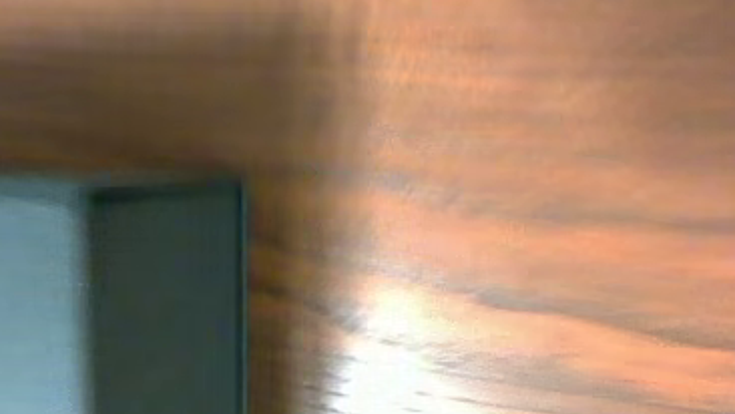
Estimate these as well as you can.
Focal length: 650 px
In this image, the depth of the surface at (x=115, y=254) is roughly 0.140 meters.
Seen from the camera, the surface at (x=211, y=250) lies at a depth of 0.185 meters.
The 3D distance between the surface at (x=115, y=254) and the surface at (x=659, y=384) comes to 0.145 meters.
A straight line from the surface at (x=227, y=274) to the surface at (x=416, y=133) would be 0.070 meters long.
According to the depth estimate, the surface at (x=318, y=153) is 0.199 meters from the camera.
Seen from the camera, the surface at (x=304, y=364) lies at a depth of 0.206 meters.
